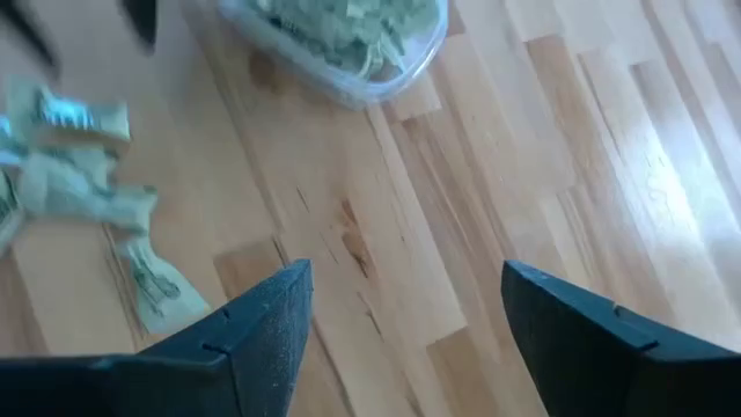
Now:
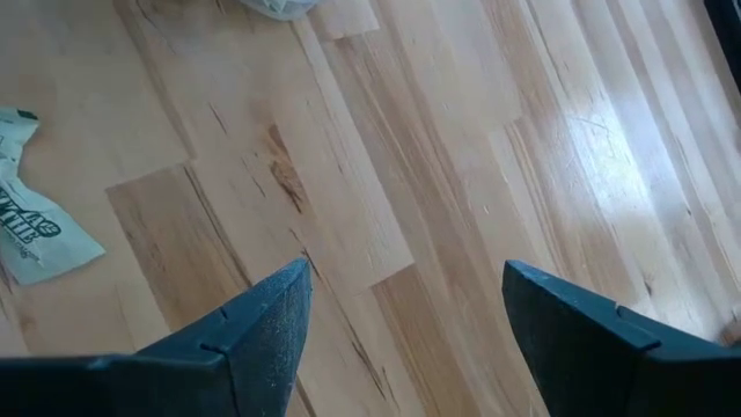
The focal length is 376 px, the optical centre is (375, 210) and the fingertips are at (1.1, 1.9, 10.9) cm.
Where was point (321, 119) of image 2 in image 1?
[387, 194]
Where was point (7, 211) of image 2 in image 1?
[143, 275]
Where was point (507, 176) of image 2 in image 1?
[559, 244]
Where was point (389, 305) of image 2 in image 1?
[442, 364]
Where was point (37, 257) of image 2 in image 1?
[164, 314]
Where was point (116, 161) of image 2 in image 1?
[219, 233]
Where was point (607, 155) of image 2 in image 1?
[664, 220]
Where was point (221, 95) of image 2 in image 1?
[304, 175]
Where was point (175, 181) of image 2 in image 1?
[265, 250]
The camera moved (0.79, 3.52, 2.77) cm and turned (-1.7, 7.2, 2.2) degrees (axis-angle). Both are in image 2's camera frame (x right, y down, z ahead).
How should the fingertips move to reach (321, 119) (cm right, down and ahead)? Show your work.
Match in image 1: (387, 194)
Lens distortion: small
Without the rotation = (387, 194) rotated by (1.7, -7.2, -2.2) degrees = (339, 183)
Shift in y = 183 − 119 = 64 px
Pixels from centre = 183 − 210 = -27 px
Depth = (focal length × move down − pixels from centre × move ahead) / shift = (376 × 3.52 − (-27) × 2.77) / 64 = (1323.52 − (-74.79)) / 64 = 1398.31 / 64 = 21.8 cm
Right of the camera = (x − centre x) × depth / focal length = (321 − 375) × 21.8 / 376 = -3.1 cm
Down from the camera = (y − centre y) × depth / focal length = (119 − 210) × 21.8 / 376 = -5.3 cm
Offset = (right, down, depth) − fingertips = (-3.1, -5.3, 21.8) − (1.1, 1.9, 10.9) = (-4.2, -7.2, 10.9) cm
Between the fingers? no
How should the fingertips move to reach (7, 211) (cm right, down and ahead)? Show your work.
Match in image 1: (143, 275)
Lens distortion: small
Without the rotation = (143, 275) rotated by (1.7, -7.2, -2.2) degrees = (76, 280)
Shift in x = 76 − 7 = 69 px
Pixels from centre = 76 − 375 = -299 px
Depth = (focal length × move right − pixels from centre × move ahead) / shift = (376 × 0.79 − (-299) × 2.77) / 69 = (297.04 − (-828.23)) / 69 = 1125.27 / 69 = 16.3 cm
Right of the camera ≈ -16.2 cm
Down from the camera ≈ 0.1 cm
Offset = (right, down, depth) − fingertips = (-16.2, 0.1, 16.3) − (1.1, 1.9, 10.9) = (-17.3, -1.8, 5.4) cm
Between the fingers? no
